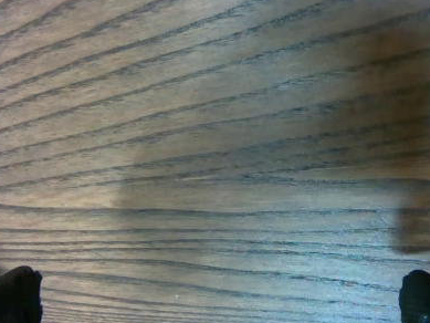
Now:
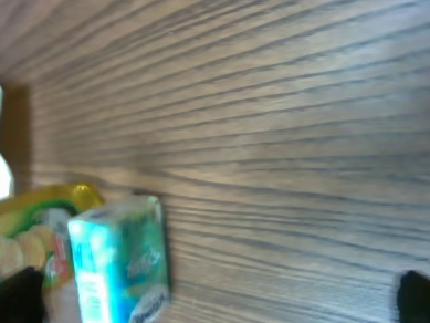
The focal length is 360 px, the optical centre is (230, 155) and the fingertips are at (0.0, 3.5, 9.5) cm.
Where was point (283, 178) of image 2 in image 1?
[116, 193]
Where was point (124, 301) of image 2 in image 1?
out of view
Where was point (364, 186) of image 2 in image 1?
[216, 193]
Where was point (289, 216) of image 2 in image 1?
[134, 241]
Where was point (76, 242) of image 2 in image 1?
out of view
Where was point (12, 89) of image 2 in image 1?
out of view
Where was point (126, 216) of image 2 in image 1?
out of view
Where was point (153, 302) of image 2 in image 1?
out of view
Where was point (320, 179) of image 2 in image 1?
[160, 190]
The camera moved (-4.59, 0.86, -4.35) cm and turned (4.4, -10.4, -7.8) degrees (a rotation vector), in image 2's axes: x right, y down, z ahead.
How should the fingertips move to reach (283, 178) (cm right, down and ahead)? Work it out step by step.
Same point in image 1: (116, 193)
Lens distortion: small
With the camera's turn undone = (116, 193) rotated by (-4.4, 10.4, 7.8) degrees = (178, 208)
Parallax in x = 178 - 283 = -105 px
Pixels from centre = 178 - 230 = -52 px
Depth = (focal length × move right - pixels from centre × move ahead) / parallax = (360 × (-4.59) - (-52) × (-4.35)) / (-105) = (-1652.4 - 226.2) / (-105) = -1878.6 / (-105) = 17.9 cm
Right of the camera = (x - centre x) × depth / focal length = (283 - 230) × 17.9 / 360 = 2.6 cm
Down from the camera = (y - centre y) × depth / focal length = (178 - 155) × 17.9 / 360 = 1.1 cm
From the fingertips = (right, down, depth) - fingertips = (2.6, 1.1, 17.9) - (0.0, 3.5, 9.5) = (2.6, -2.4, 8.4) cm
Would the fingertips close on that exact spot? no
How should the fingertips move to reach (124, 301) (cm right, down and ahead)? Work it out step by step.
Same point in image 1: out of view, so can't triangulate
Estimated depth ≈ 19.2 cm
Right of the camera = (x - centre x) × depth / focal length = (124 - 230) × 19.2 / 360 = -5.7 cm
Down from the camera = (y - centre y) × depth / focal length = (301 - 155) × 19.2 / 360 = 7.8 cm
From the fingertips = (right, down, depth) - fingertips = (-5.7, 7.8, 19.2) - (0.0, 3.5, 9.5) = (-5.7, 4.3, 9.7) cm
Would the fingertips close on that exact spot? no
